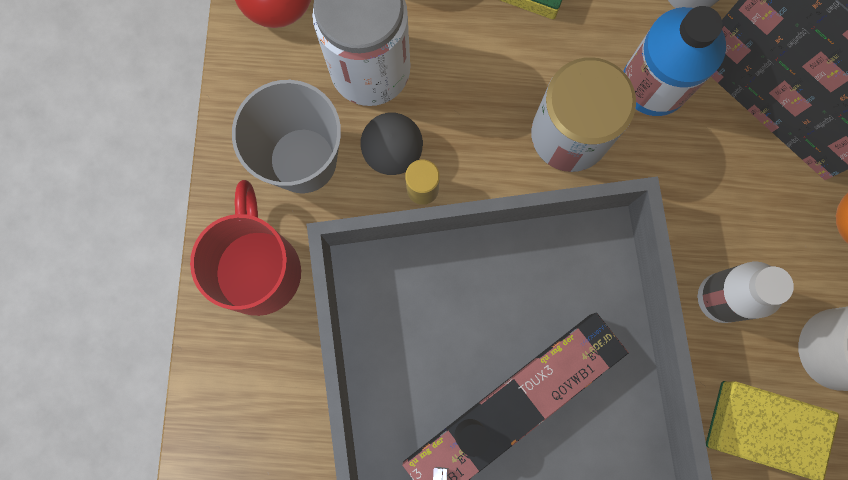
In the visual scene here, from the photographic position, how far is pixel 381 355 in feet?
2.579

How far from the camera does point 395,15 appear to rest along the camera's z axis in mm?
679

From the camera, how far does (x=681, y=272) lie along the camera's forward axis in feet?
2.621

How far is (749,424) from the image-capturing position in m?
0.745

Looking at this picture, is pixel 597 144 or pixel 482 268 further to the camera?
pixel 482 268

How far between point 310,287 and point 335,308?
40 mm

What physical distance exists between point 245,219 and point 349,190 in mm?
119

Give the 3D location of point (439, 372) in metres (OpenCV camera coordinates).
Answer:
(0.014, 0.120, 0.784)

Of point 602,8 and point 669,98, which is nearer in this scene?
point 669,98

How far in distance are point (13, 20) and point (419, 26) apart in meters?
1.157

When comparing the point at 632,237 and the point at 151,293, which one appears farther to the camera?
the point at 151,293

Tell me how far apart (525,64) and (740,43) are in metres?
0.194

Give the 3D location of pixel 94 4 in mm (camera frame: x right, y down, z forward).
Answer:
(-632, -452, 1664)

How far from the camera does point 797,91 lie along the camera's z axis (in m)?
0.733

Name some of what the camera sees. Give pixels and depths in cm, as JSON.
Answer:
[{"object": "bottle", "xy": [744, 292], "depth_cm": 69.8}, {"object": "mug", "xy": [245, 261], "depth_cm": 79.8}]

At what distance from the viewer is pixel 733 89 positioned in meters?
0.811

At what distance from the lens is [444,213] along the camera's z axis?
732 millimetres

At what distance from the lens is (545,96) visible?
72.0 cm
